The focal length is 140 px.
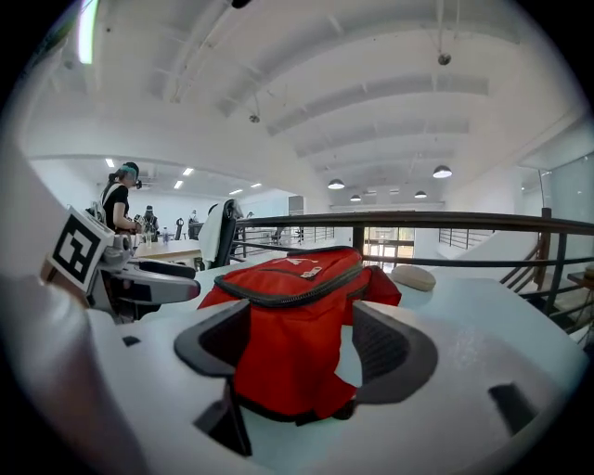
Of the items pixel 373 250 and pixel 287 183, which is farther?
pixel 373 250

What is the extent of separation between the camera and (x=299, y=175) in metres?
5.257

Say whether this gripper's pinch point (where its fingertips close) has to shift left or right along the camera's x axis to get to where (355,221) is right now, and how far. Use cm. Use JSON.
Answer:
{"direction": "right", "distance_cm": 31.5}

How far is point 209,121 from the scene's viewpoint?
7.675 feet

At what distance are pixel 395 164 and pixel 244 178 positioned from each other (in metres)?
5.353

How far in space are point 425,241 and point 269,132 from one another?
28.667ft

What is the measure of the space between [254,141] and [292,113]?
4.215ft

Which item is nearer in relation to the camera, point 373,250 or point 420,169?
point 420,169

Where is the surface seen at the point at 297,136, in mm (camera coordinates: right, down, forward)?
(-13, -3117, 3944)

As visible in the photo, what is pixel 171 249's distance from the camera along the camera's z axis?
1084 mm

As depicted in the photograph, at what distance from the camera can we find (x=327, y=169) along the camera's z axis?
5.731m

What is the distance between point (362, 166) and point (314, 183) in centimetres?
219.4

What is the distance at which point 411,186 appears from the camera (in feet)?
17.048

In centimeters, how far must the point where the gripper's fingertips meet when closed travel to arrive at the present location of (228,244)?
88.2

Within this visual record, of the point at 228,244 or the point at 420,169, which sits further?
the point at 420,169

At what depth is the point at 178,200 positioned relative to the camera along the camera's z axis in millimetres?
5566

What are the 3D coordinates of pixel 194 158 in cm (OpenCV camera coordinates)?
(-219.5, -162.4, 236.4)

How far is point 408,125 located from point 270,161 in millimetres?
4164

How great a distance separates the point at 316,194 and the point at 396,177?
373.2 cm

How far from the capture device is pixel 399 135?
3070 millimetres

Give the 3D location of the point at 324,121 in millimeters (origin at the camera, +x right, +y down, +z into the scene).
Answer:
(721, -3093, 3175)

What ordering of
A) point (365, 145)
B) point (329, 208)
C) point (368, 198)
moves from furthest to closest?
point (329, 208) > point (368, 198) > point (365, 145)

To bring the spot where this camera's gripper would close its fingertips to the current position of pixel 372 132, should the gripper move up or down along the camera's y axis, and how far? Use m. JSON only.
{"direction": "up", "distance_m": 3.046}

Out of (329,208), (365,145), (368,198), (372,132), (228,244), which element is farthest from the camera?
(329,208)

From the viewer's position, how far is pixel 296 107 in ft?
8.852

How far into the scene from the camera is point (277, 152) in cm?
414.9

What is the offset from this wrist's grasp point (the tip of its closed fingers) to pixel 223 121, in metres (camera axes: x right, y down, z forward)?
(-1.782, -2.777, 2.474)
